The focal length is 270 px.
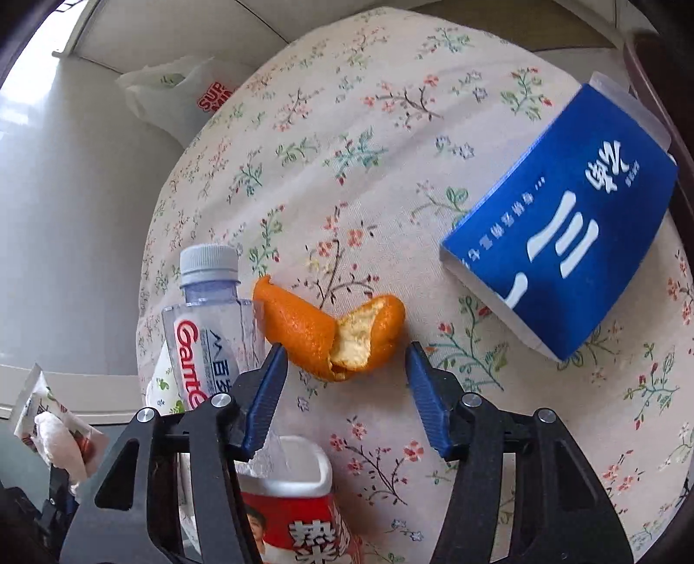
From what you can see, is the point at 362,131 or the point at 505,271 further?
the point at 362,131

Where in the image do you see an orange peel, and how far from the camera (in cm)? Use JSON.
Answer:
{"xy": [334, 330], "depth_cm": 12.3}

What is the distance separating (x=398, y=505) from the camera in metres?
0.110

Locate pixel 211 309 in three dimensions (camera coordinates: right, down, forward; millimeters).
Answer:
(-55, 11, 98)

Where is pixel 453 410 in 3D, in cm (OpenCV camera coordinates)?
(3.3, 4.0, 7.3)

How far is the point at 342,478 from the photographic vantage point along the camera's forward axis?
129 mm

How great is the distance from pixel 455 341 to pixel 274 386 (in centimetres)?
8.1

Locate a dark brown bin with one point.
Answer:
(659,65)

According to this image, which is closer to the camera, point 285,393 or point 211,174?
point 285,393

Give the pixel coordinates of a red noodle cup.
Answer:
(291, 499)

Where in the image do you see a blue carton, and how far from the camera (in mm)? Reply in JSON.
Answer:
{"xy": [564, 217], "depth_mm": 61}

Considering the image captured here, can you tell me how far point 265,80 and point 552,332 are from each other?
0.355 meters

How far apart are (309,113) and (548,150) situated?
0.598ft

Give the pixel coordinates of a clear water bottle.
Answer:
[213,321]

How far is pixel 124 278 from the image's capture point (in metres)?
0.443

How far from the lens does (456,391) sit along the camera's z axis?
82 millimetres

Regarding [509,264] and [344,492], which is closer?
[509,264]

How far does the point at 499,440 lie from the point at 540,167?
86mm

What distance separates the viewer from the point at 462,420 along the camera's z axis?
70 mm

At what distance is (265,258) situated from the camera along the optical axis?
0.602 ft

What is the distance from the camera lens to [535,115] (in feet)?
0.326

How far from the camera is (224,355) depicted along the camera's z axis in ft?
0.319
